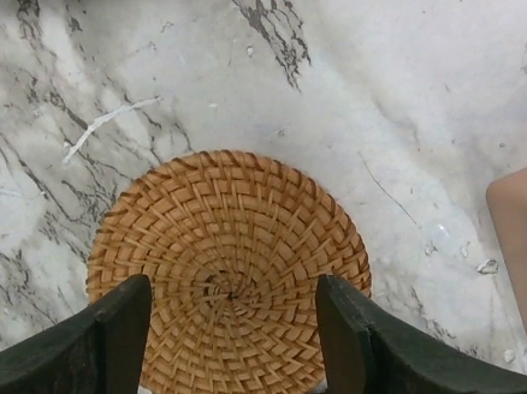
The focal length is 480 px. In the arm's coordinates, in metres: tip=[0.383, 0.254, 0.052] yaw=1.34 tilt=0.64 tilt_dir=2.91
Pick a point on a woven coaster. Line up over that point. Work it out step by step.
Woven coaster: pixel (232, 233)
Spot straight below the gripper: (234, 255)
Error right in the picture: about -0.001 m
Error up in the picture: about 0.009 m
Picture right, in the arm's axes = (cos(yaw), sin(yaw)) = (cos(1.34), sin(1.34)) = (0.229, 0.973)
Picture up, in the arm's axes = (-sin(yaw), cos(yaw)) = (-0.973, 0.229)
Move = error right * picture right + error up * picture up = -0.001 * (0.229, 0.973) + 0.009 * (-0.973, 0.229) = (-0.009, 0.001) m
Goal = tip + move = (0.383, 0.254) + (-0.009, 0.001) = (0.374, 0.255) m
Length of the move = sqrt((-0.009)^2 + 0.001^2) = 0.009 m
Lined up to begin with (within 0.02 m)? 0.009 < 0.02, so yes
